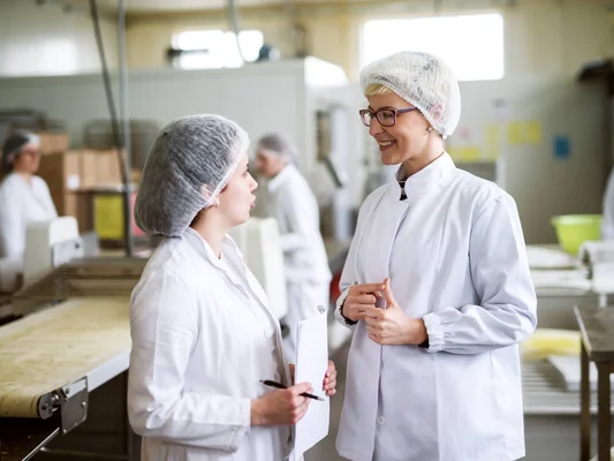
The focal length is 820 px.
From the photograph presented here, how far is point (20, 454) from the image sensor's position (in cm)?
162

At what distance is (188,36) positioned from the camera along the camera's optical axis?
9887 millimetres

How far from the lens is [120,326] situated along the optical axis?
94.2 inches

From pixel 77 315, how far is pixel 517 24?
24.5 feet

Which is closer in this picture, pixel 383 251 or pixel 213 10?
pixel 383 251

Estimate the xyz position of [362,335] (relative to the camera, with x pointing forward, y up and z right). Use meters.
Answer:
(1.72, -0.22, 0.12)

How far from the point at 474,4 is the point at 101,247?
18.9 feet

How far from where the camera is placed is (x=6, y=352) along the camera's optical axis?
207 centimetres

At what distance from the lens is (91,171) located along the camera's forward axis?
5.25 meters

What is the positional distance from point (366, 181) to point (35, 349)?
4835 mm

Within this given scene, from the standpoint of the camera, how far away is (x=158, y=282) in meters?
1.40

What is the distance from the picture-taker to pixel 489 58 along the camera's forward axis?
355 inches

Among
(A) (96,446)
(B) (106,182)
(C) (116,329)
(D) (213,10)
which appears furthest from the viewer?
(D) (213,10)

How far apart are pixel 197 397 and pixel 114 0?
8.17 meters

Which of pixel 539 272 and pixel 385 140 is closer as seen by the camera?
pixel 385 140

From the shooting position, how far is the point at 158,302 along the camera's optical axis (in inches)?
54.4

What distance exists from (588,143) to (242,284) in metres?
5.96

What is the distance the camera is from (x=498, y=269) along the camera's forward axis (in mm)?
1576

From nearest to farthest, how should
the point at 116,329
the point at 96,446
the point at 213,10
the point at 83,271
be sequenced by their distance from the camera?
the point at 116,329, the point at 83,271, the point at 96,446, the point at 213,10

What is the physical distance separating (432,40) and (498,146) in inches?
99.7

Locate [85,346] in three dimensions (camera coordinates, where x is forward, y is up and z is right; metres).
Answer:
(2.15, -0.30, -0.58)

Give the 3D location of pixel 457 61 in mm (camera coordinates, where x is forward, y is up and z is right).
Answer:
(8885, 1844, 1649)
